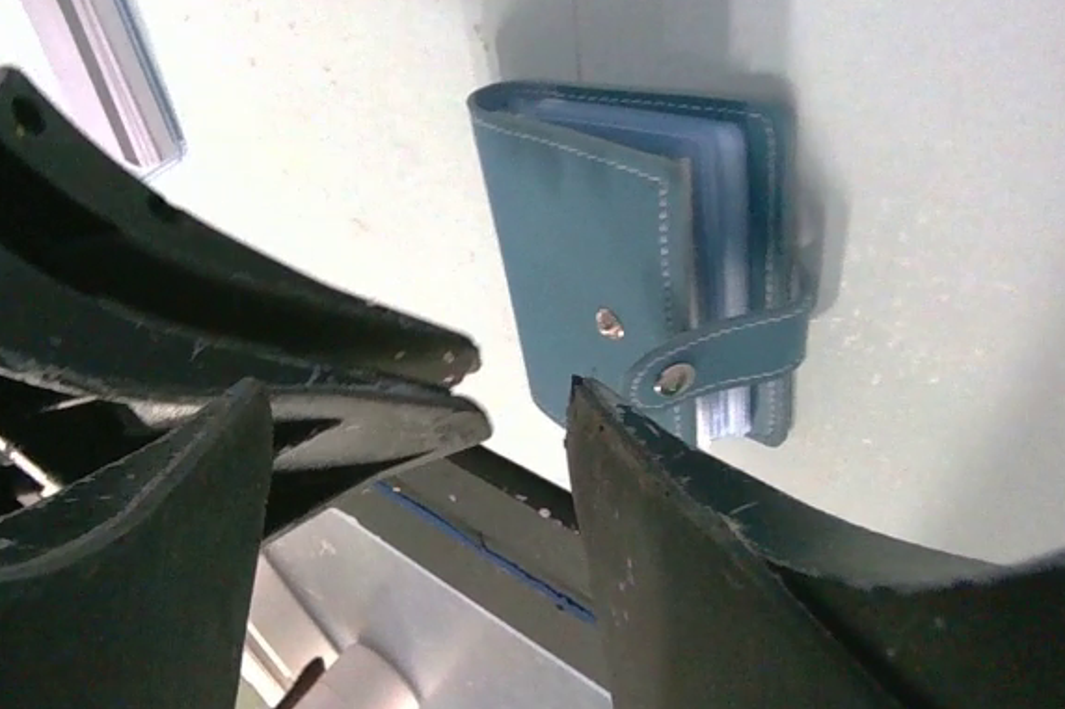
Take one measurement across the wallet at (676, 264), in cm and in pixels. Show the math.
True size ~ 7.8 cm
Edge pixels: (503, 264), (799, 264)
Size in pixels = 799 - 503 = 296 px
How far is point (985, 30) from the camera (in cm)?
13.8
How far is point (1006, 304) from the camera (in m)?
0.162
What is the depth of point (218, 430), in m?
0.110
